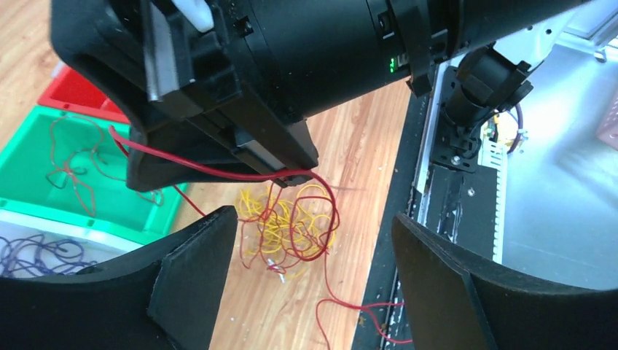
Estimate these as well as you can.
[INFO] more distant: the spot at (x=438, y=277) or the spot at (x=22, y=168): spot at (x=22, y=168)
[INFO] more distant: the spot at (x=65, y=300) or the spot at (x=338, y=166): spot at (x=338, y=166)
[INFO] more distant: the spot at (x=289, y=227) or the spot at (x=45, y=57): spot at (x=45, y=57)
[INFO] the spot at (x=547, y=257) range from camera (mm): 423
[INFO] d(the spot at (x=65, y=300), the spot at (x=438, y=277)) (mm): 87
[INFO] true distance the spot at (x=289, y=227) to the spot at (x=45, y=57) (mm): 462
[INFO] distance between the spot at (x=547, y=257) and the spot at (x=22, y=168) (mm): 656
